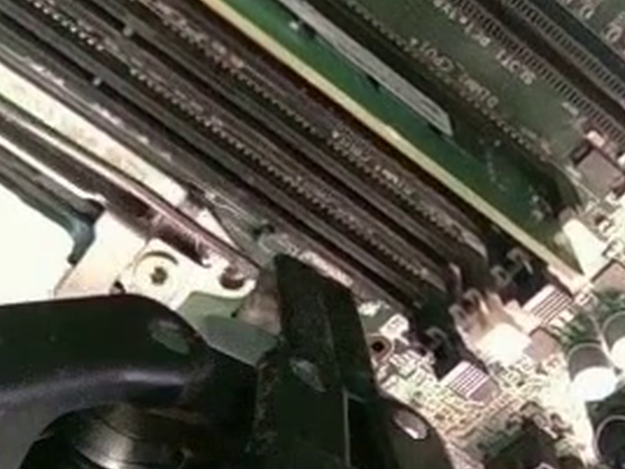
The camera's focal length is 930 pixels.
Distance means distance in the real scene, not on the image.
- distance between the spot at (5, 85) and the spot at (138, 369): 8 cm.
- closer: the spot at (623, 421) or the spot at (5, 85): The spot at (5, 85).
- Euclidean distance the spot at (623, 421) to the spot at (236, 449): 10 cm.
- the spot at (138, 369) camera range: 10 cm.
